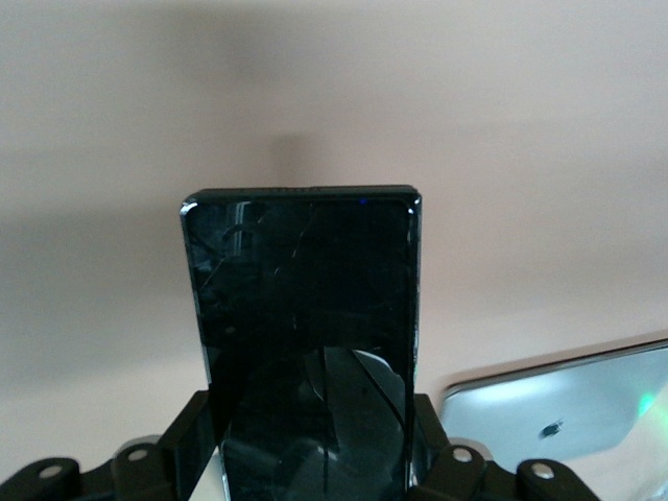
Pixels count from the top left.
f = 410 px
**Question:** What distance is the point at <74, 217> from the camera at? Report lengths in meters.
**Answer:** 0.216 meters

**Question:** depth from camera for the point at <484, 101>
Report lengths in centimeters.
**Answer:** 23.7 centimeters

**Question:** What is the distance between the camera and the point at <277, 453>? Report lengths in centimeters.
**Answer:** 14.1 centimeters

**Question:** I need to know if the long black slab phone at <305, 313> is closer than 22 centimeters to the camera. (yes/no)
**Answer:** yes

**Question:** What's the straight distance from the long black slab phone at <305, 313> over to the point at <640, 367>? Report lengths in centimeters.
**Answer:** 50.1 centimeters

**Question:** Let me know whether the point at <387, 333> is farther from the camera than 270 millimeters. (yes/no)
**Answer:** no

